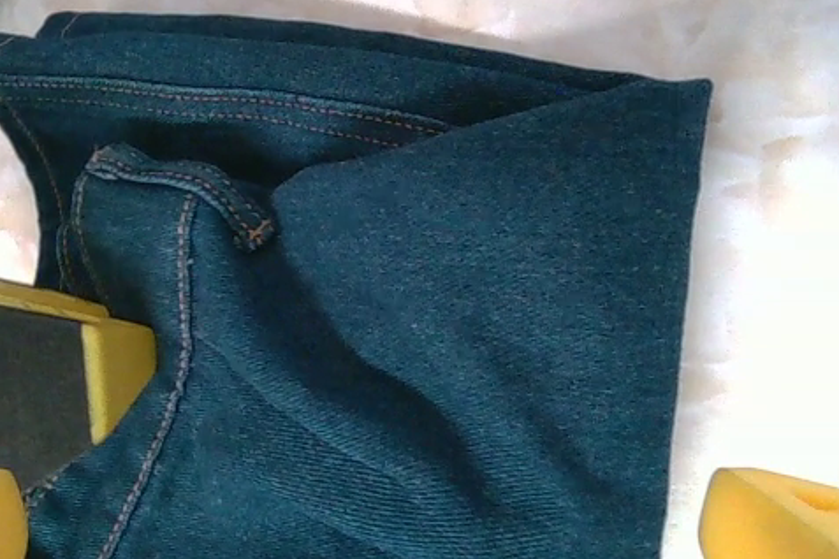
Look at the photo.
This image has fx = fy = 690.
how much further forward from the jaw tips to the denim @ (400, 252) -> 84 millimeters
